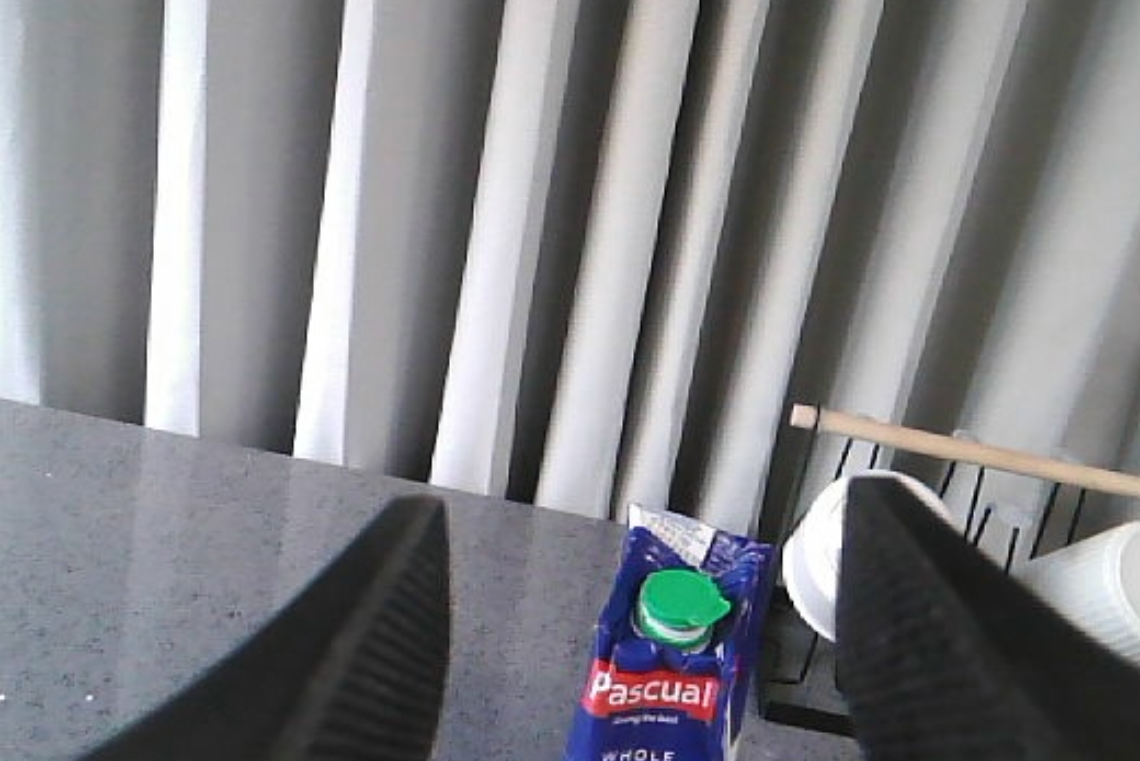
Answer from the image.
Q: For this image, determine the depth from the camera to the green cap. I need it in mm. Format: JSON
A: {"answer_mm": 410}
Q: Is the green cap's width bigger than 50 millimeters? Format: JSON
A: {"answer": false}
